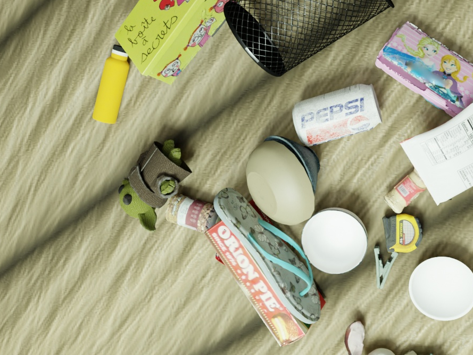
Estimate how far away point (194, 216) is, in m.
0.88
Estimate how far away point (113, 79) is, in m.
0.90
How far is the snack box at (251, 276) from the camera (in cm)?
85.6
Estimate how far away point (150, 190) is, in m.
0.85
